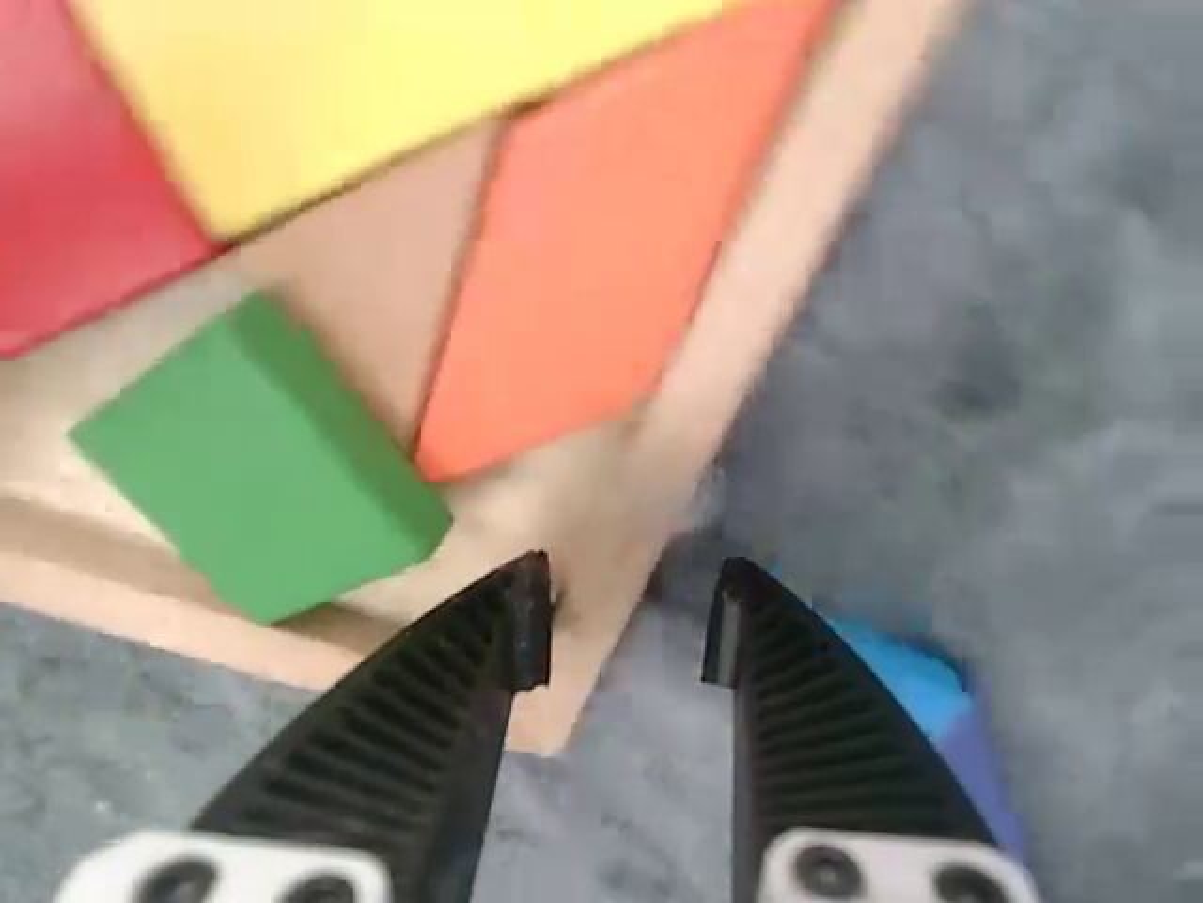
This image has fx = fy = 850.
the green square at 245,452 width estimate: 32 mm
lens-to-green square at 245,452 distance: 107 mm
